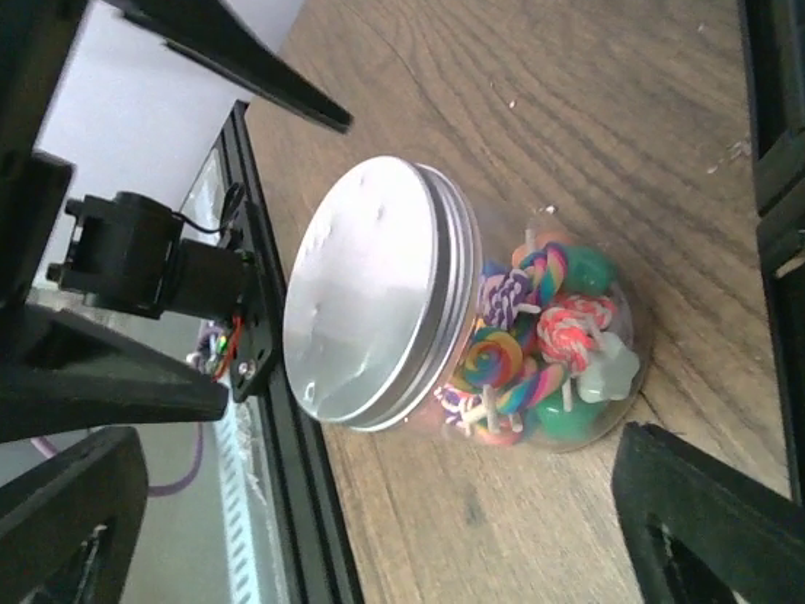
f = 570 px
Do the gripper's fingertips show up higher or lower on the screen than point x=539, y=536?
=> Higher.
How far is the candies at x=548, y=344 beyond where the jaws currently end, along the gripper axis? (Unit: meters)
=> Around 0.084 m.
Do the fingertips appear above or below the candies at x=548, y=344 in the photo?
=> Below.
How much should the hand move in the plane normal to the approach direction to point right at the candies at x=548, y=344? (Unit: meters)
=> Right 0.055 m / down 0.033 m.
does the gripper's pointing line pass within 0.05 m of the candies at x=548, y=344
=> No.
